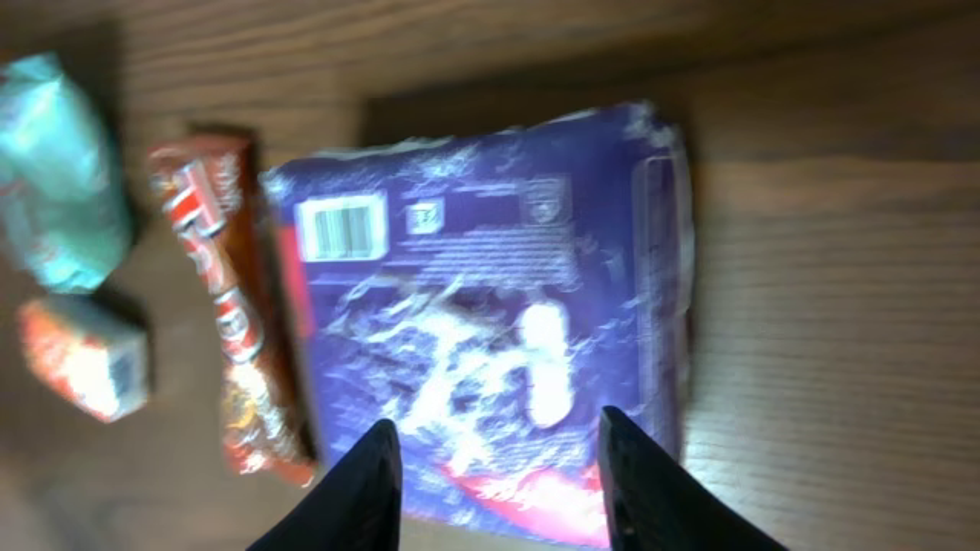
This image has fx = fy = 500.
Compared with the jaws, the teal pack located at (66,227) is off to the left.
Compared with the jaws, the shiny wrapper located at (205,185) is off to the left.
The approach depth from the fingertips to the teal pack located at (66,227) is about 16 centimeters.
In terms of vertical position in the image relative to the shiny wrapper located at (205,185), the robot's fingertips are further down.
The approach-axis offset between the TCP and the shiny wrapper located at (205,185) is 14 centimeters.
